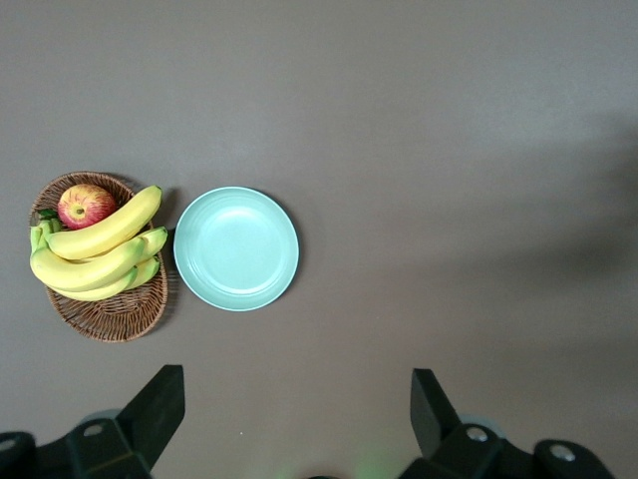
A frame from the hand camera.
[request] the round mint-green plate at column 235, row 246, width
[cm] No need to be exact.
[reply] 20 cm
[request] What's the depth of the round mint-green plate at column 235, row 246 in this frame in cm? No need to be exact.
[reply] 62 cm
